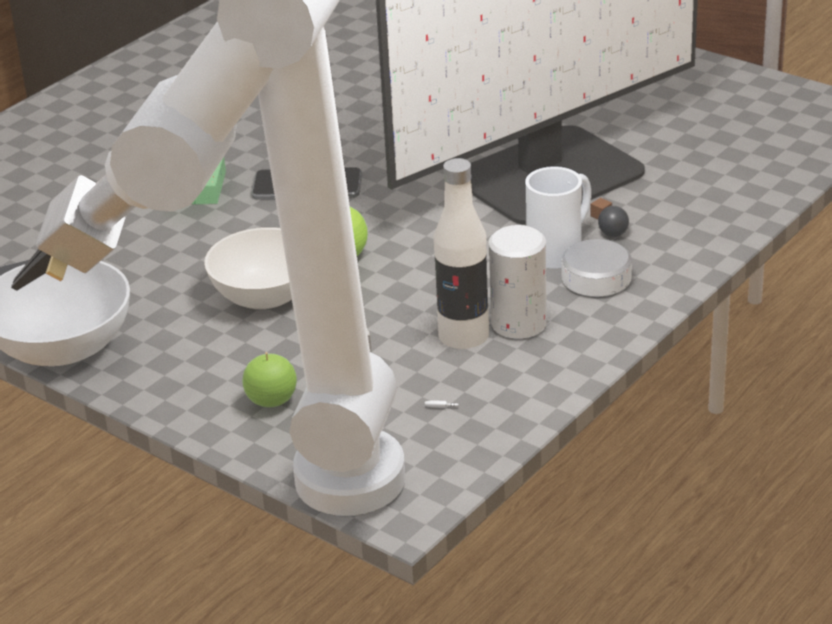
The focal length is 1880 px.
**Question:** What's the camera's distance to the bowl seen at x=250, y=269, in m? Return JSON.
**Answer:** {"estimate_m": 2.34}

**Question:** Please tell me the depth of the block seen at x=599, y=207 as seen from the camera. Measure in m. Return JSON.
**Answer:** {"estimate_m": 2.41}

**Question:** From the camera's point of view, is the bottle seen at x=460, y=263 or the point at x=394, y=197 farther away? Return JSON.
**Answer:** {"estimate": "point at x=394, y=197"}

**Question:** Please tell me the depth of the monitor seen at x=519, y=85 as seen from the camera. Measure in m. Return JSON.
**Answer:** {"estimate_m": 2.41}

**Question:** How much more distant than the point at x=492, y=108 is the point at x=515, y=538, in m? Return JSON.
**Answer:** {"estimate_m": 0.88}

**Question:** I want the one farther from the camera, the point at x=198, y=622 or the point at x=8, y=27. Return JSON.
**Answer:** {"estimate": "point at x=8, y=27"}

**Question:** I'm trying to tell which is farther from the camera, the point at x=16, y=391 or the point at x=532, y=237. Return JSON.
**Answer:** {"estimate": "point at x=16, y=391"}

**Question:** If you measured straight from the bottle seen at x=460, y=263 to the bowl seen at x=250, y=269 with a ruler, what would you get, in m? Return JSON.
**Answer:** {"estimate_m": 0.33}

